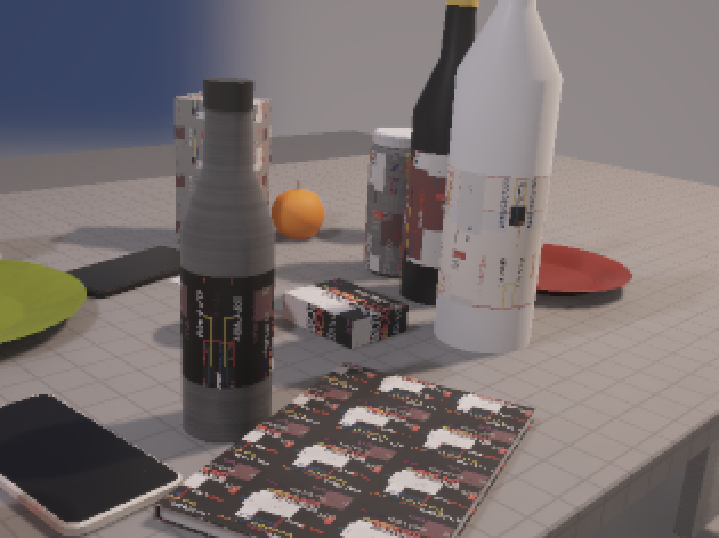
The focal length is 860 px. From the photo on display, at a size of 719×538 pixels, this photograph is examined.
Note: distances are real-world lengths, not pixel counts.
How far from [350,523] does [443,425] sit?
13.5 centimetres

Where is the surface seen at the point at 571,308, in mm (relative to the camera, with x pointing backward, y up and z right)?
(-859, -40, 216)

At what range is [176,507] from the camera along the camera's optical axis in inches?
18.71

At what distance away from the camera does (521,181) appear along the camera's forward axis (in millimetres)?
692

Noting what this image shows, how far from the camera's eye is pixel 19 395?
0.62m

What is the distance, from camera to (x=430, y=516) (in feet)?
1.56

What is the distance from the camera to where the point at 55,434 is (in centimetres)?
55.2

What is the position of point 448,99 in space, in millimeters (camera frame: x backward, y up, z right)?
(-792, 157, 83)

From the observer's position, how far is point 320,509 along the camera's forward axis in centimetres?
47.9

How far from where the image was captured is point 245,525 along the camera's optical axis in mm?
461

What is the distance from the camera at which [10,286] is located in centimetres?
81.3

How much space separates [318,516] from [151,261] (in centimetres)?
49.9

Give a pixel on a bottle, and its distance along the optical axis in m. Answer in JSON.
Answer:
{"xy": [498, 176], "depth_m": 0.690}
